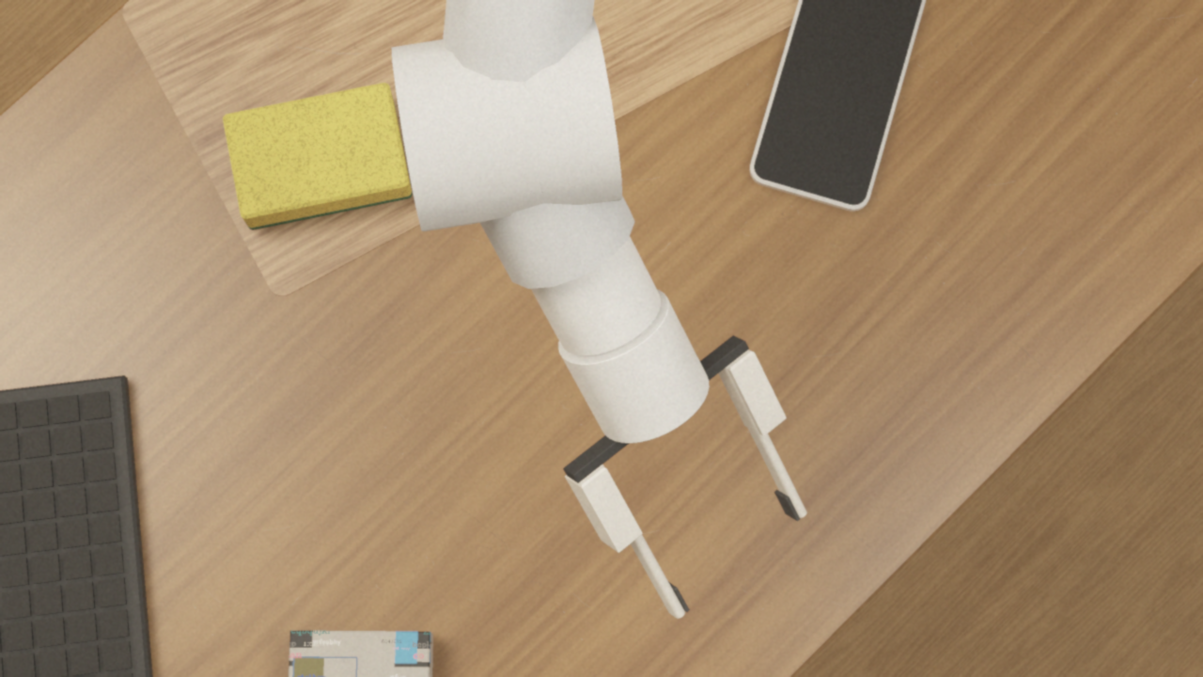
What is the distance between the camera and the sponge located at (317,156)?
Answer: 4.3 feet.
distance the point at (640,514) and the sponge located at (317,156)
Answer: 1.0 feet.
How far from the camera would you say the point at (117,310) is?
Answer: 4.3 feet.
